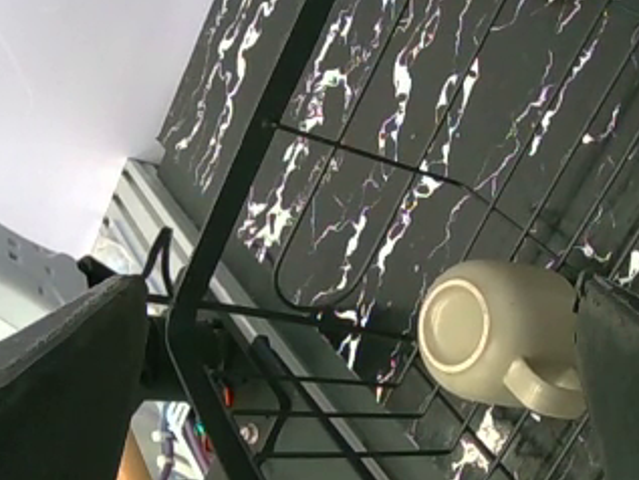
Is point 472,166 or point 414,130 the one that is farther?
point 414,130

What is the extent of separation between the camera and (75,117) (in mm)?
802

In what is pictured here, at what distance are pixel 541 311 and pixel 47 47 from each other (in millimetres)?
595

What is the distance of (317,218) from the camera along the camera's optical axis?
56.6 cm

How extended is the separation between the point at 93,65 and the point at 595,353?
0.729m

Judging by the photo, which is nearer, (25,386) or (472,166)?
(25,386)

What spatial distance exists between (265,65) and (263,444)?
0.307 meters

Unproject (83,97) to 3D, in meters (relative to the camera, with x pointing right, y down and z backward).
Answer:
(-0.236, -0.143, -0.795)

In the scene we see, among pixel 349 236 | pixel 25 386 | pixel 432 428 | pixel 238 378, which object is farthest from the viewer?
pixel 238 378

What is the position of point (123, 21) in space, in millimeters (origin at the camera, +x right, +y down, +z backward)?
(-192, -215, -773)

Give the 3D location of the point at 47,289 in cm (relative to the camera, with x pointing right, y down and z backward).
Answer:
(-16.3, 2.9, -48.4)

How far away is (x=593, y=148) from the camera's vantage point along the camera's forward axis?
0.389m

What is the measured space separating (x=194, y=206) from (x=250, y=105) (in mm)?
114

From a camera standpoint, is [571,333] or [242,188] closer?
[571,333]

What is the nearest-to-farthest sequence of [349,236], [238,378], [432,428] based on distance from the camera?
[432,428] < [349,236] < [238,378]

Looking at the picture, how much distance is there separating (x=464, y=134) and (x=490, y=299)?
0.160 meters

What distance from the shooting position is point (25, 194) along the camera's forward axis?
823mm

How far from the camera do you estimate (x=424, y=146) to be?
0.486 m

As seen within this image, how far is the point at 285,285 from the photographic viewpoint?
1.911 feet

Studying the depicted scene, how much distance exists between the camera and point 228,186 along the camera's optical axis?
0.364 m

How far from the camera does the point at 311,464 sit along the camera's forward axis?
0.521 meters

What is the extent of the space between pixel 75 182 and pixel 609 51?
1.984 feet

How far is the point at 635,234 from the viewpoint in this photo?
0.362 meters
